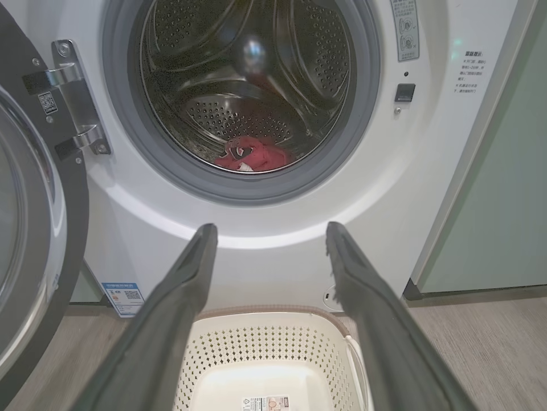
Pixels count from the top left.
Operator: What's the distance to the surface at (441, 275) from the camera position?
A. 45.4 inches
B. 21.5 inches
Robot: B
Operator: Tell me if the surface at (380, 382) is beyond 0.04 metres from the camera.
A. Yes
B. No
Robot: A
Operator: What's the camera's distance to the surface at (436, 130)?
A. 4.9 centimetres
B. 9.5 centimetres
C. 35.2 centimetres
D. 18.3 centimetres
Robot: C
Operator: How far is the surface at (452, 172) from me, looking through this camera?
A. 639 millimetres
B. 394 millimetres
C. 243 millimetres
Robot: B
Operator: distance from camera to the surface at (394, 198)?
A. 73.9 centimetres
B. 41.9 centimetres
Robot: B
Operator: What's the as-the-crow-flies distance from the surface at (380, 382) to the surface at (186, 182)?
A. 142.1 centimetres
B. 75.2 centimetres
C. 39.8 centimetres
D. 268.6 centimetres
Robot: C
